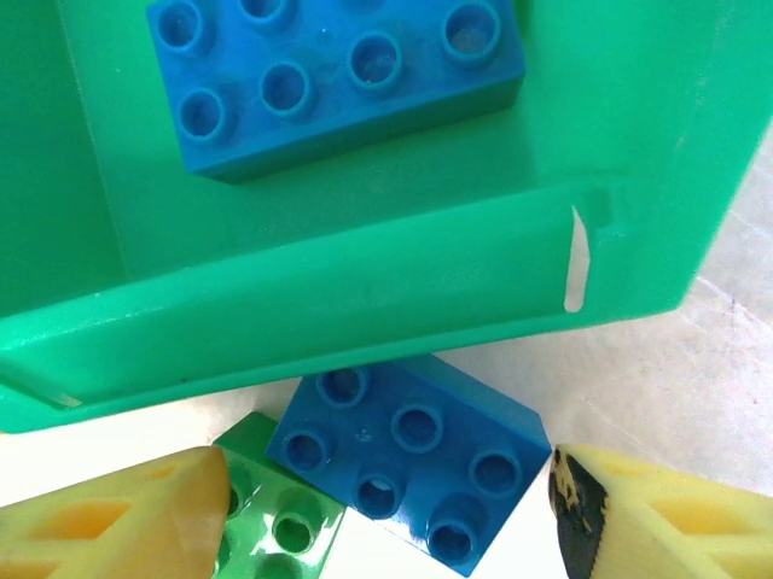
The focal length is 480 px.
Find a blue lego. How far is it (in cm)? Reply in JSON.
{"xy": [278, 83], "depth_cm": 8.6}
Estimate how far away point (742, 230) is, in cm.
9.3
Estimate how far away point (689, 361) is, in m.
0.098
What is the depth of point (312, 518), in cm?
9.2
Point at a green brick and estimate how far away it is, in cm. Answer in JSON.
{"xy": [283, 524], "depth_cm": 9.5}
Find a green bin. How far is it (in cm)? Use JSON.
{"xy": [160, 284], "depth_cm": 6.6}
